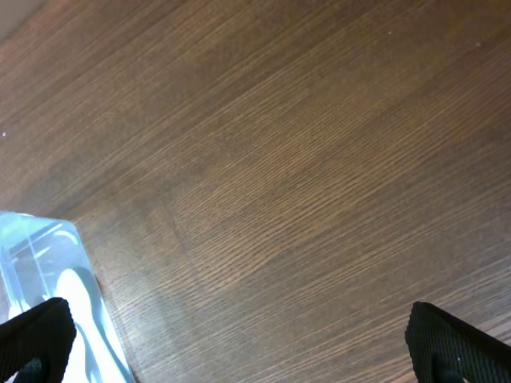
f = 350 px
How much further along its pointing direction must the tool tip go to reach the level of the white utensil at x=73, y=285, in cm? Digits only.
19.0
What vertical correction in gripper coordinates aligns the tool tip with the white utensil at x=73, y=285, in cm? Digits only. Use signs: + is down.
15.0
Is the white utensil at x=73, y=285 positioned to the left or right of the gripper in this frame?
left
